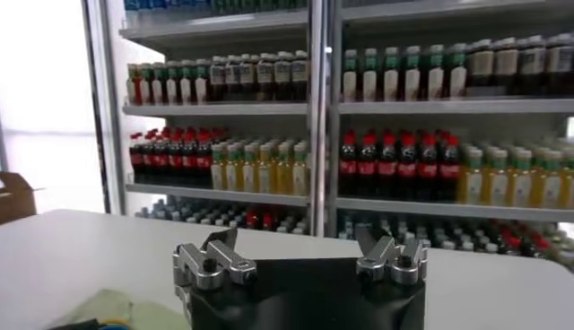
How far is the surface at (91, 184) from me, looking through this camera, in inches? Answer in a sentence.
Measured from the camera, the surface at (91, 184) is 91.8 in away.
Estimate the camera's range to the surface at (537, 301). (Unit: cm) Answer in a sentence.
The estimated depth of the surface at (537, 301) from the camera is 41.5 cm.
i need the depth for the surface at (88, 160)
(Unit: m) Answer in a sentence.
The distance from the camera to the surface at (88, 160) is 2.303 m.
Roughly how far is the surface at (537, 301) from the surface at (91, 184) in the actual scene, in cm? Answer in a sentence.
Measured point to point, the surface at (537, 301) and the surface at (91, 184) are 271.1 cm apart.
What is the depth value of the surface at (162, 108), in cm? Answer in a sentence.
Measured from the camera, the surface at (162, 108) is 129.1 cm away.
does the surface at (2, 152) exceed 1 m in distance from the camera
Yes.
